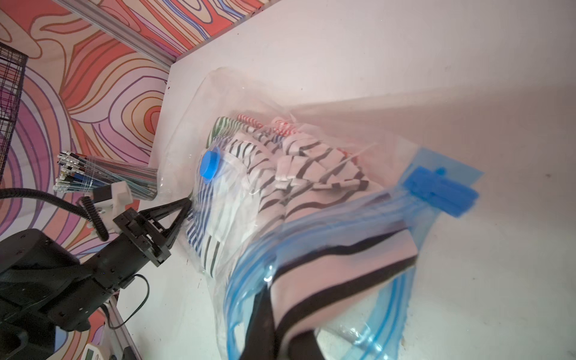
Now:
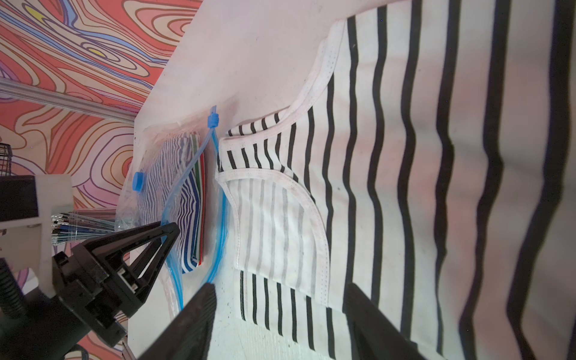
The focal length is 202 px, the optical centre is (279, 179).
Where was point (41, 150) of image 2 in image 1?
[58, 68]
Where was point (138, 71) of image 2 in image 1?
[200, 14]
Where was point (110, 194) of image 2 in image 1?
[128, 144]
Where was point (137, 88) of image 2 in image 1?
[188, 32]
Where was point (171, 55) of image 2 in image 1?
[250, 12]
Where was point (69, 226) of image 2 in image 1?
[84, 176]
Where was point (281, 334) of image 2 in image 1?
out of view
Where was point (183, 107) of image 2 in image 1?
[264, 90]
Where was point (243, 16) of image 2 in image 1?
[414, 20]
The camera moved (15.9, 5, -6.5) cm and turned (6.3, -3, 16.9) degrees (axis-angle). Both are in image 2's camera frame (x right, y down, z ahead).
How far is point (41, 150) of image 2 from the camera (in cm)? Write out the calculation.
Match in image 1: (58, 68)
Lens distortion: small, but non-square pixels can throw off triangulation
Depth by eye ≈ 61.6 cm
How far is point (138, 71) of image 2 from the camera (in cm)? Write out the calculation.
Match in image 1: (200, 14)
Lens distortion: small, but non-square pixels can throw off triangulation
Depth by eye ≈ 57.6 cm
